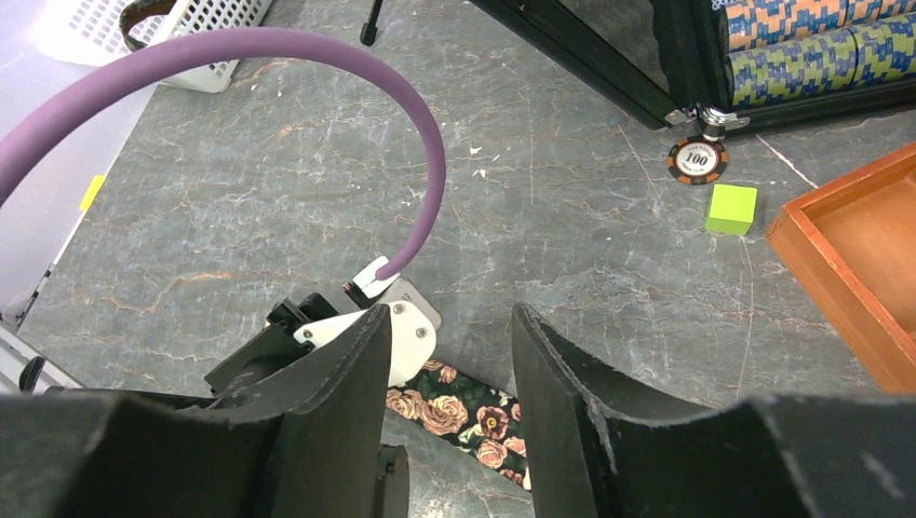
> Looking through the wrist camera, on which side of the gripper would you find the chip @ (698, 157): right or left?
Right
> If grasping right here misses the green cube @ (732, 204), was the gripper too far to the right or left in the camera view?
Left
